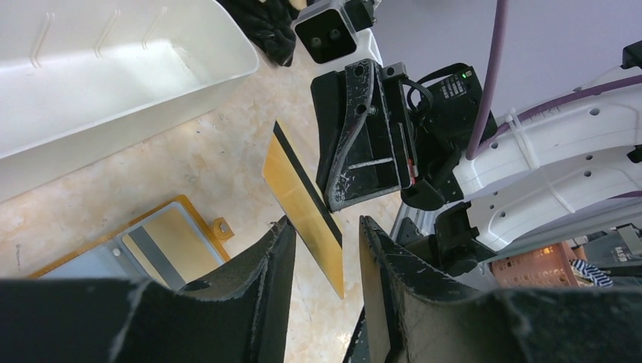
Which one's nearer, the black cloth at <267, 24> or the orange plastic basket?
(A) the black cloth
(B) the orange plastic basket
(A) the black cloth
